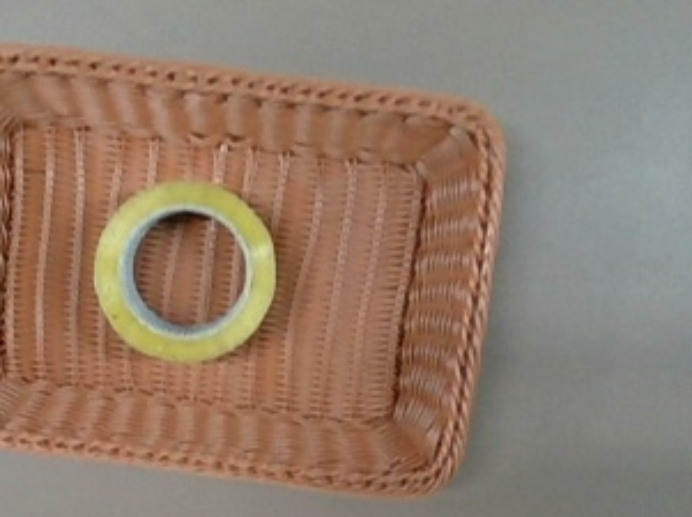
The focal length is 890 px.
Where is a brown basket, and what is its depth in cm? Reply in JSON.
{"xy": [373, 184], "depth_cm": 58.9}
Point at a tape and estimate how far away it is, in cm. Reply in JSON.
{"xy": [173, 341], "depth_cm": 55.8}
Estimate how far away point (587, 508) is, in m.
0.621
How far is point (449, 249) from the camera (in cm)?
56.0
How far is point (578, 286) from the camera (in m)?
0.600
